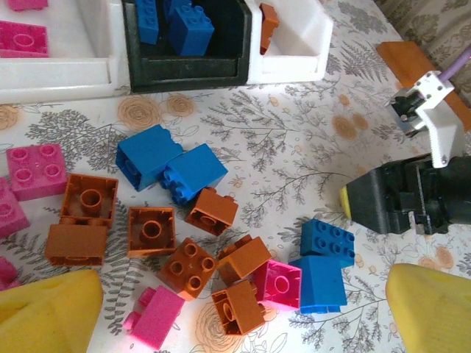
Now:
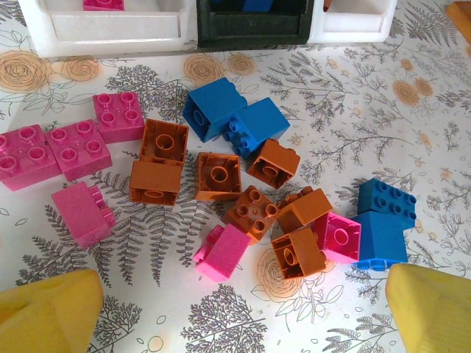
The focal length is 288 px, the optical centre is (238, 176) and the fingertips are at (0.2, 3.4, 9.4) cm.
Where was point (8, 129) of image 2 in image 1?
out of view
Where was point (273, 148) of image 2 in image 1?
[209, 197]
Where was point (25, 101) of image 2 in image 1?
out of view
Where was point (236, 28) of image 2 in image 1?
[172, 72]
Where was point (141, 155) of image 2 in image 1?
[62, 216]
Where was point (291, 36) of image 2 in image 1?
[230, 78]
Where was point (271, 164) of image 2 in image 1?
[207, 215]
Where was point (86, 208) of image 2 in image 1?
out of view
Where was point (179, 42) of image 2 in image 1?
[110, 88]
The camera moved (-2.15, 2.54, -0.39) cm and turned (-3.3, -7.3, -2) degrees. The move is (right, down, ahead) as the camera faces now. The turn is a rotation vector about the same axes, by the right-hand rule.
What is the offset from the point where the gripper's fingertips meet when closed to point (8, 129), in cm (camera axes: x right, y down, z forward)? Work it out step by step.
In image 1: out of view, so can't triangulate
Depth ≈ 20.0 cm
Right of the camera ≈ -16.2 cm
Down from the camera ≈ -3.4 cm
Offset = (right, down, depth) - fingertips = (-16.2, -3.4, 20.0) - (0.2, 3.4, 9.4) = (-16.4, -6.8, 10.6) cm
Would closing now pinch that exact spot? no
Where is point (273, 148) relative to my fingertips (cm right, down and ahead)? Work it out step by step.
In image 1: (209, 197)
Lens distortion: small
With the camera's turn undone = (209, 197) rotated by (3.3, 7.3, 2) degrees = (245, 180)
Disparity in y = 180 - 148 = 32 px
Pixels from centre = 180 - 176 = 4 px
Depth = (focal length * move down - pixels from centre * move ahead) / disparity = (288 * 2.54 - 4 * (-0.39)) / 32 = (731.52 - (-1.56)) / 32 = 733.08 / 32 = 22.9 cm
Right of the camera = (x - centre x) * depth / focal length = (273 - 238) * 22.9 / 288 = 2.8 cm
Down from the camera = (y - centre y) * depth / focal length = (148 - 176) * 22.9 / 288 = -2.2 cm
Offset = (right, down, depth) - fingertips = (2.8, -2.2, 22.9) - (0.2, 3.4, 9.4) = (2.6, -5.6, 13.5) cm
Would closing now pinch that exact spot? no
